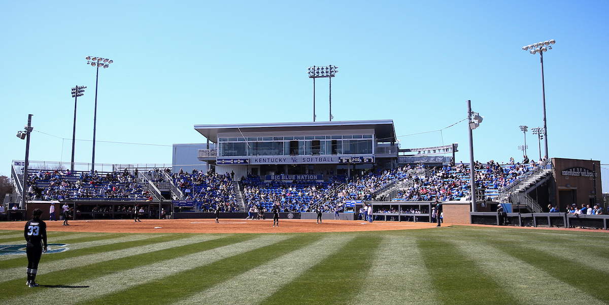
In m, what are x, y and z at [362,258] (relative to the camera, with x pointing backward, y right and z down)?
(-13.14, 1.65, 3.01)

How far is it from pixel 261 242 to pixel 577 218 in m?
19.2

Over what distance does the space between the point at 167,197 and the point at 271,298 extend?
5189 cm

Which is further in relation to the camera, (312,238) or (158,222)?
(158,222)

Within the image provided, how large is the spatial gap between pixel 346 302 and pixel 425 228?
71.8 feet

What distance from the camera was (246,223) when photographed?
38.0m

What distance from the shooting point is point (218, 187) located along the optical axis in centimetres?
5969

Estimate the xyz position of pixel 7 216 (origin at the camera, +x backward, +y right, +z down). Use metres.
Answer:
(-38.75, -24.89, 5.34)

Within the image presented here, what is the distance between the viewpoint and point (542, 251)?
14.1 meters

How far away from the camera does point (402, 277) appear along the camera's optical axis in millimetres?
10055

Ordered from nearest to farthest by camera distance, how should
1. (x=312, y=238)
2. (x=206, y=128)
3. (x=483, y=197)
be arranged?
1. (x=312, y=238)
2. (x=483, y=197)
3. (x=206, y=128)

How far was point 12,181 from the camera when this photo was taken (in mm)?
55406

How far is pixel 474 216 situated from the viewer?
32.2 meters

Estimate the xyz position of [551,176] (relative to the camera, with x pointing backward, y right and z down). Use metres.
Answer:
(-42.16, 22.58, 2.15)

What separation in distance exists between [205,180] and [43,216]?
21894mm

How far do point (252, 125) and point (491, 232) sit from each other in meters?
44.7

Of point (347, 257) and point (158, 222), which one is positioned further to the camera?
point (158, 222)

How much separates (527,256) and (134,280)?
10.4 meters

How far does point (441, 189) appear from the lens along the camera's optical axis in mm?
44281

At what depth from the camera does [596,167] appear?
4484cm

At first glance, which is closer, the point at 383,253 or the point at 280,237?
the point at 383,253

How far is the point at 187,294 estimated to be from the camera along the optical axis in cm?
861

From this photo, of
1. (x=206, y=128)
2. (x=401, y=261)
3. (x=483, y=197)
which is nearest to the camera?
(x=401, y=261)
